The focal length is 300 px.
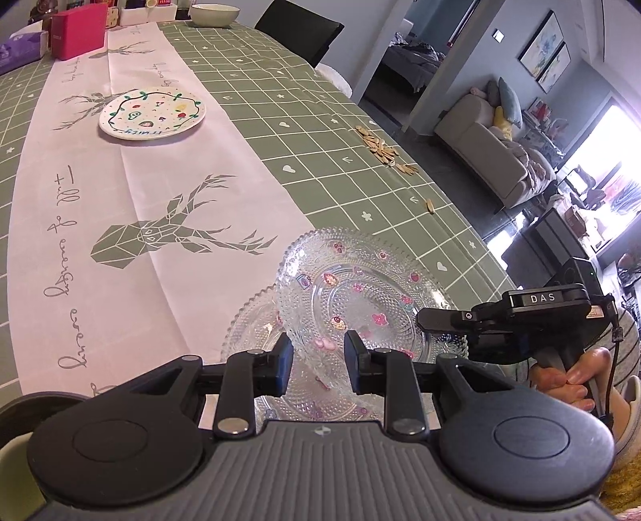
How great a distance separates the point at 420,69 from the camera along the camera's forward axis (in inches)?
109.34

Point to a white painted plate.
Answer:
(152, 114)

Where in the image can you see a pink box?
[77, 33]

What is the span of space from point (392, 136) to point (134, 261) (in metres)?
2.387

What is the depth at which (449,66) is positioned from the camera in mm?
1829

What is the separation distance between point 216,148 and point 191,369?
0.291 meters

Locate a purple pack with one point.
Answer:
(20, 51)

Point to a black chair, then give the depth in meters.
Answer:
(300,30), 0.614 meters

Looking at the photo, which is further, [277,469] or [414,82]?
[414,82]

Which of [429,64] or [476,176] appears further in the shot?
[429,64]

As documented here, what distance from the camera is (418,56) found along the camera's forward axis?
2.807 m

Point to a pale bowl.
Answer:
(212,13)

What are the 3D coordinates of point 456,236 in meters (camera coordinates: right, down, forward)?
(0.184, -0.043, 0.380)

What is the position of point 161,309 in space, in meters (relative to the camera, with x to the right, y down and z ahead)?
(-0.114, 0.030, 0.192)

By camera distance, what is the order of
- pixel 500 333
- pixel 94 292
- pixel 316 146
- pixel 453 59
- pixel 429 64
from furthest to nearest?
pixel 429 64
pixel 453 59
pixel 316 146
pixel 500 333
pixel 94 292

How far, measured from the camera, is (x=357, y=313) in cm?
20.2

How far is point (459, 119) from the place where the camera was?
85.20 inches

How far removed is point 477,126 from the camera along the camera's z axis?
6.787 ft

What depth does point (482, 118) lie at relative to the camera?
6.894 feet

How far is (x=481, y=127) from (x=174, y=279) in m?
2.619

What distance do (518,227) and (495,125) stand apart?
98.8 cm

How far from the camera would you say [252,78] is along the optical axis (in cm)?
45.4
